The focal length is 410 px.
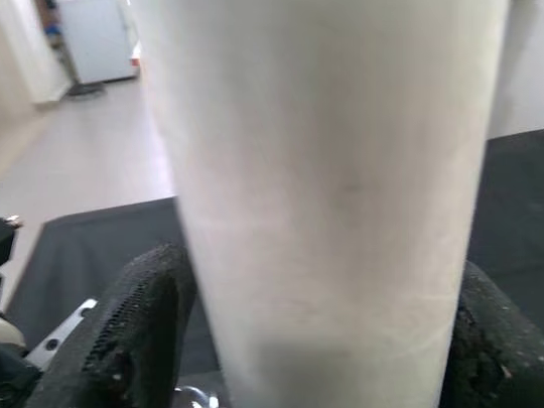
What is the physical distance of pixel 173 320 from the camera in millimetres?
71

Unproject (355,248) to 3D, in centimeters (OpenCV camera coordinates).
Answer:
(1.0, 0.6, 5.2)

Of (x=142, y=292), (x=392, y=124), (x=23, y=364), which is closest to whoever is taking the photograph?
(x=392, y=124)

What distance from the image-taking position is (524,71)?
0.889 meters

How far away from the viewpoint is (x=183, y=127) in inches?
2.06

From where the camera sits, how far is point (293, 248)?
0.052 m

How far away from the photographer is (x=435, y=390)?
6.5 cm

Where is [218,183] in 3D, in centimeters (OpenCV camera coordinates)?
(-0.7, -0.3, 5.3)

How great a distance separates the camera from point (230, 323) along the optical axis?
0.204 feet

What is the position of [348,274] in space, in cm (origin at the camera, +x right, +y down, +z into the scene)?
(1.0, 0.9, 5.3)

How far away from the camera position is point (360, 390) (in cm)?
6.0

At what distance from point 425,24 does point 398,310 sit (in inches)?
1.38

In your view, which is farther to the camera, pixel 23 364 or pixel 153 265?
pixel 23 364

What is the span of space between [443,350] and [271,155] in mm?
41

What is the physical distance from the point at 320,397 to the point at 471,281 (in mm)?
32

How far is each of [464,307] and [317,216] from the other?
0.108ft

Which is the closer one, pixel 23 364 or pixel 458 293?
pixel 458 293

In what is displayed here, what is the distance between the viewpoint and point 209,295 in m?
0.064

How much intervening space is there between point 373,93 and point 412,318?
0.031 metres

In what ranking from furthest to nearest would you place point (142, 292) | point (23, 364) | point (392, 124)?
point (23, 364)
point (142, 292)
point (392, 124)

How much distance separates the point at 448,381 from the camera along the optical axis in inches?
2.62

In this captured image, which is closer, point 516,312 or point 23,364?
point 516,312

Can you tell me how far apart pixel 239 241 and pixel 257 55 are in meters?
0.023
